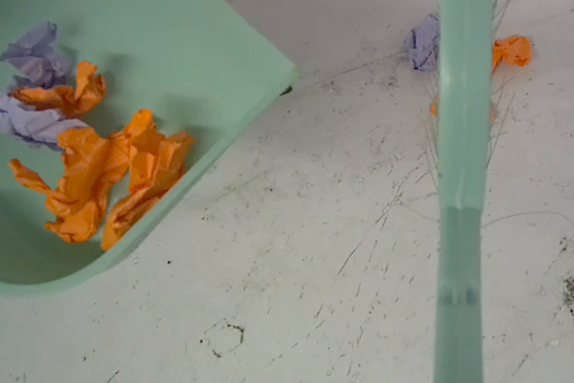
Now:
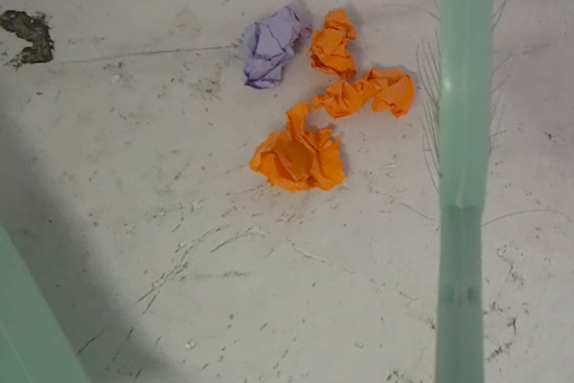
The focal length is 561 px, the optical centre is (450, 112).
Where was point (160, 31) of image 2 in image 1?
[351, 55]
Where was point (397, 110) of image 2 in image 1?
[521, 62]
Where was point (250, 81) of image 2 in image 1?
[416, 67]
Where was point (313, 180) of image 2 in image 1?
hidden
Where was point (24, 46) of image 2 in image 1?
hidden
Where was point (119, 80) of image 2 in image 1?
[333, 91]
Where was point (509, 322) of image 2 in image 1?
out of view
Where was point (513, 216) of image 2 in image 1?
out of view
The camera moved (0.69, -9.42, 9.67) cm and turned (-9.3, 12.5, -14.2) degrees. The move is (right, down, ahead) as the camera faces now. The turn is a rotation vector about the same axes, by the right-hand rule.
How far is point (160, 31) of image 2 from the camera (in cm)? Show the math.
Match in image 1: (351, 55)
Lens distortion: small
Without the rotation = (351, 55) rotated by (9.3, -12.5, 14.2) degrees = (244, -87)
Shift in y = -87 − 31 = -118 px
Pixels from centre = -87 − 112 = -199 px
Depth = (focal length × move down − pixels from centre × move ahead) / shift = (561 × (-9.42) − (-199) × 9.67) / (-118) = (-5284.62 − (-1924.33)) / (-118) = -3360.29 / (-118) = 28.5 cm
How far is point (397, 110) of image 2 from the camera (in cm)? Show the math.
Match in image 1: (521, 62)
Lens distortion: small
Without the rotation = (521, 62) rotated by (9.3, -12.5, 14.2) degrees = (421, -26)
Shift in y = -26 − 110 = -136 px
Pixels from centre = -26 − 112 = -138 px
Depth = (focal length × move down − pixels from centre × move ahead) / shift = (561 × (-9.42) − (-138) × 9.67) / (-136) = (-5284.62 − (-1334.46)) / (-136) = -3950.16 / (-136) = 29.0 cm
